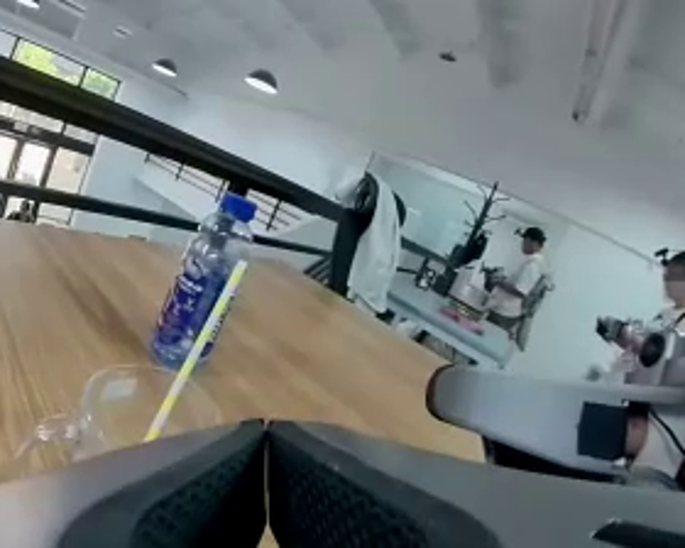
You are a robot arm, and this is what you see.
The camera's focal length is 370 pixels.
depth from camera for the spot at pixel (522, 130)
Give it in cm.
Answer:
Roughly 476.9 centimetres from the viewpoint.
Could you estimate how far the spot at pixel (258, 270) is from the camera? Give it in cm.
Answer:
Looks like 99.0 centimetres.
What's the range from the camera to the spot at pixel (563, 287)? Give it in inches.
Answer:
About 180.5 inches.
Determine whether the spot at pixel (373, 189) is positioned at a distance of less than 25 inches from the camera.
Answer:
No.
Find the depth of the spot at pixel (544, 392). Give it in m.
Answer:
Approximately 0.142 metres.
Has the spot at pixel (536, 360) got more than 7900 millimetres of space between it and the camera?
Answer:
No.
